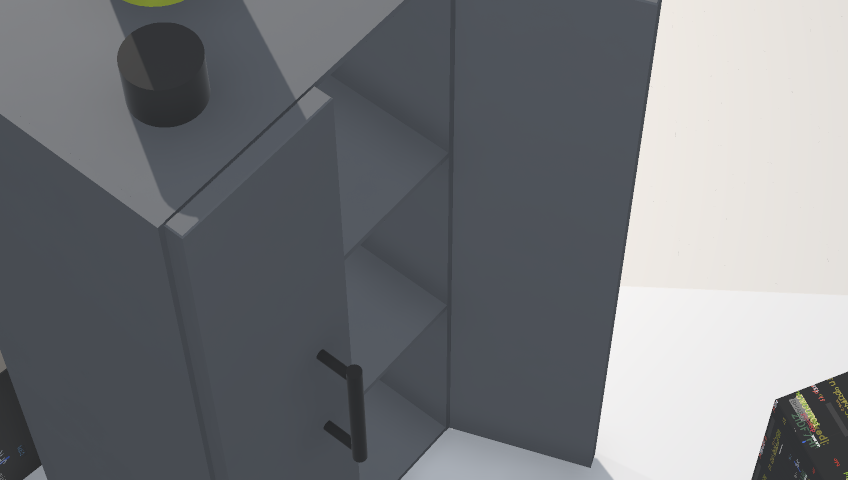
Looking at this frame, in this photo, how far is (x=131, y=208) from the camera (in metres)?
1.054

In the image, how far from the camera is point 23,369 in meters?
1.421

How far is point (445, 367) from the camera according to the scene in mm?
1557

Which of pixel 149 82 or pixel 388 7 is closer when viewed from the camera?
pixel 149 82

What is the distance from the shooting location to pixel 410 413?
164.8 centimetres

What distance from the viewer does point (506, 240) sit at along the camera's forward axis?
138.5 centimetres

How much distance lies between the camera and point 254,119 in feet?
3.570

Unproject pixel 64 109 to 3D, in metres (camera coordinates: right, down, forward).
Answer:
(-0.201, -0.073, 1.092)

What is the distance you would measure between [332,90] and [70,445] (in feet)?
1.165

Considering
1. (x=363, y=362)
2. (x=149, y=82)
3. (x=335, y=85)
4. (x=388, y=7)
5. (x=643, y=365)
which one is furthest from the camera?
(x=643, y=365)

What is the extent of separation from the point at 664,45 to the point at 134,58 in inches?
67.35

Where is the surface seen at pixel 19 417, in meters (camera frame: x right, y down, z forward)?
(-0.322, 0.141, 1.553)

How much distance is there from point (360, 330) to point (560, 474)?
257 mm

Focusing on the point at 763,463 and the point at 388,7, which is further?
the point at 763,463

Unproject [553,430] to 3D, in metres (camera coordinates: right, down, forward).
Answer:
(0.105, 0.155, 1.589)

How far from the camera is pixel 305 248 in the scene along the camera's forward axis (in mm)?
1178

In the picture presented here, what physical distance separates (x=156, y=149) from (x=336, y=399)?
1.100 feet

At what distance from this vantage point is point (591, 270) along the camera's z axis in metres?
1.381

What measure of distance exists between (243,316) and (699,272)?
4.621 ft

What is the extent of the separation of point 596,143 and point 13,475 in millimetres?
621

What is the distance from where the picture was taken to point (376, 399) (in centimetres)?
165.5

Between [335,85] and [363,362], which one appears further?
[363,362]

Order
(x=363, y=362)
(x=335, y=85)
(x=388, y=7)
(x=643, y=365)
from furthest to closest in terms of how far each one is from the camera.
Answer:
(x=643, y=365) → (x=363, y=362) → (x=335, y=85) → (x=388, y=7)
